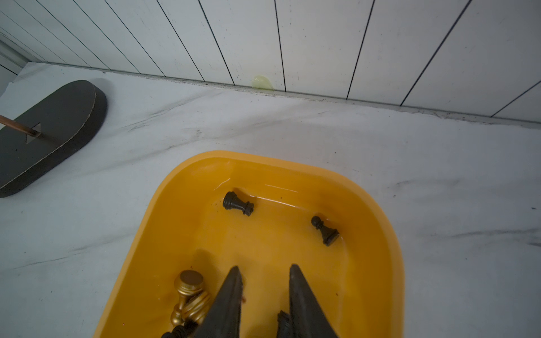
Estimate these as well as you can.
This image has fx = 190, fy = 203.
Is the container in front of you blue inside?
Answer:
No, it's yellow-orange.
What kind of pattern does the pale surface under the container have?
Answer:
It has grey, marble-like veins running across white.
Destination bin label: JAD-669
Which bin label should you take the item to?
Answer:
JAD-669
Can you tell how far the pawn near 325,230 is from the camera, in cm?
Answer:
16.3
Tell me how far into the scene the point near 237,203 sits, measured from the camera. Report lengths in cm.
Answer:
18.0
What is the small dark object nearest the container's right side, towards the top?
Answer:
A black chess piece
